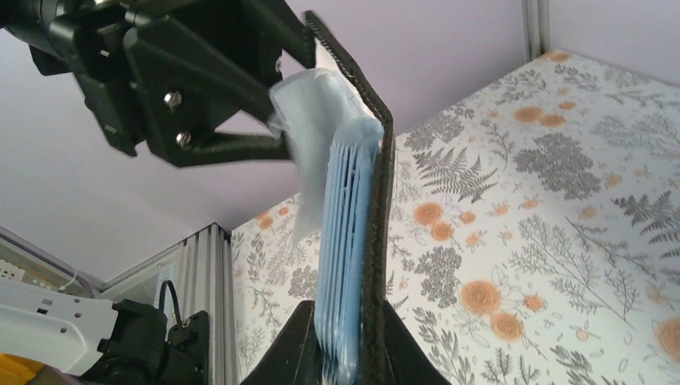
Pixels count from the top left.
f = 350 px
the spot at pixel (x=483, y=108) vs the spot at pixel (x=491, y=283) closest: The spot at pixel (x=491, y=283)
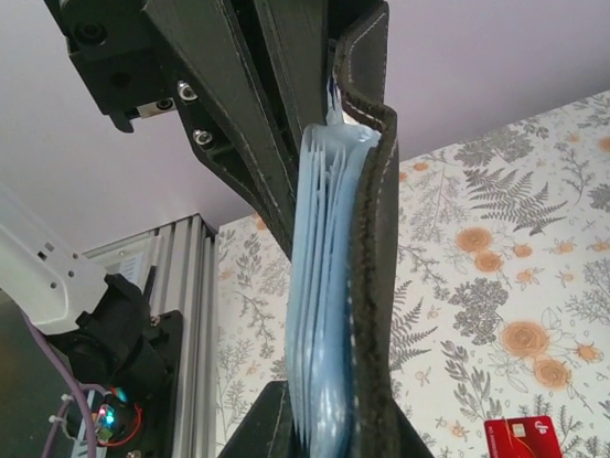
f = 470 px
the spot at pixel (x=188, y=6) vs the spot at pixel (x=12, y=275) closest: The spot at pixel (x=188, y=6)
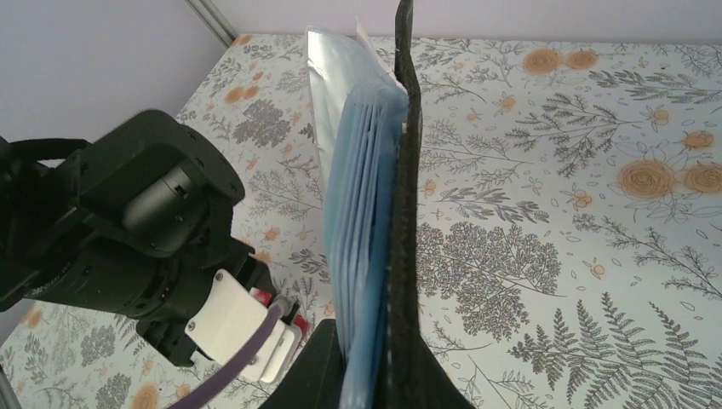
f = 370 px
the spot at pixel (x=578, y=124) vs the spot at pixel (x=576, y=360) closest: The spot at pixel (x=576, y=360)
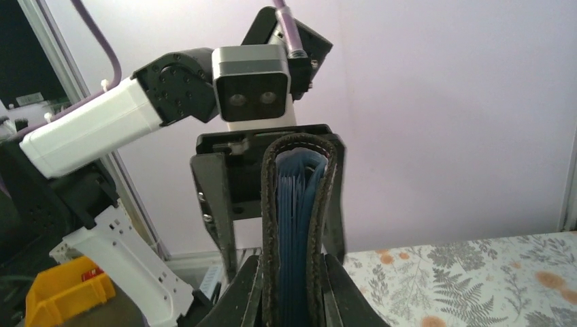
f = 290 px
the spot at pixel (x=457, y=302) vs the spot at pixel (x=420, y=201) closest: The spot at pixel (x=457, y=302)
